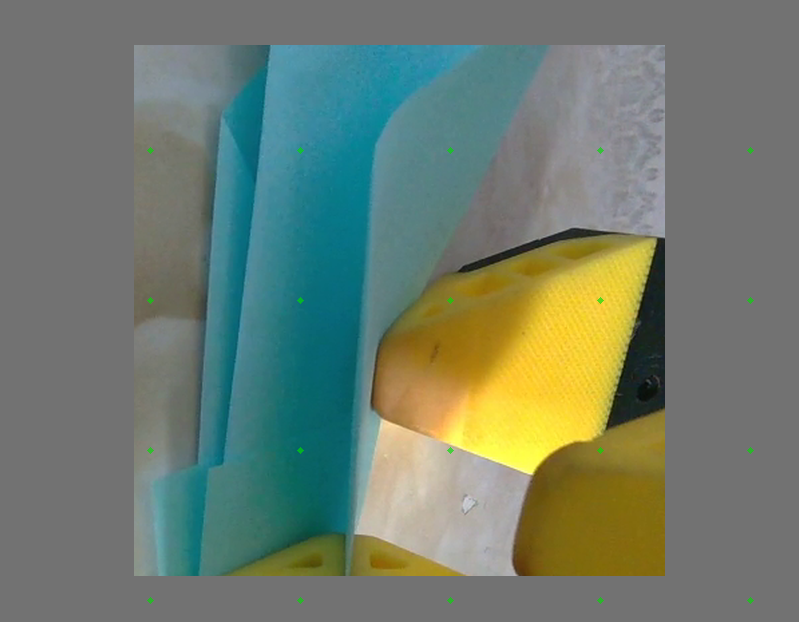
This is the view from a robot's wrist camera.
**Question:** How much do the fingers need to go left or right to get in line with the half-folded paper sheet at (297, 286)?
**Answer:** 0.008 m to the left

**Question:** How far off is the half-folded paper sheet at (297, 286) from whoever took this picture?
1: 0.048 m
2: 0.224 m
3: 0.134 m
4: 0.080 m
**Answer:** 4

